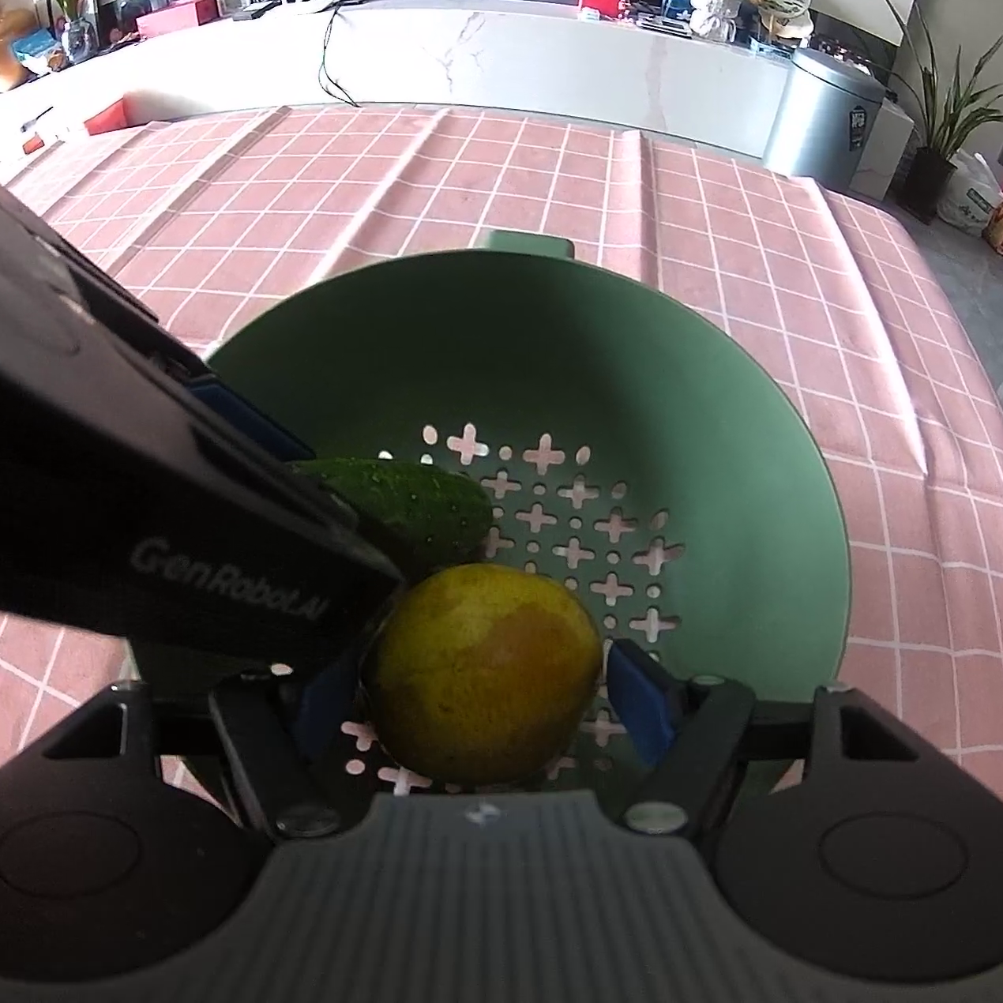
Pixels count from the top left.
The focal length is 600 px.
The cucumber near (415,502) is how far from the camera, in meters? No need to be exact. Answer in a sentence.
From where the picture was taken, the cucumber near (415,502) is about 0.17 meters away.
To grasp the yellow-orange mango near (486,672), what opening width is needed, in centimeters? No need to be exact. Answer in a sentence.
A grasp on the yellow-orange mango near (486,672) requires a jaw opening of about 5 centimeters.
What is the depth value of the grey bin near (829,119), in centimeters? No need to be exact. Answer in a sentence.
In this image, the depth of the grey bin near (829,119) is roughly 99 centimeters.
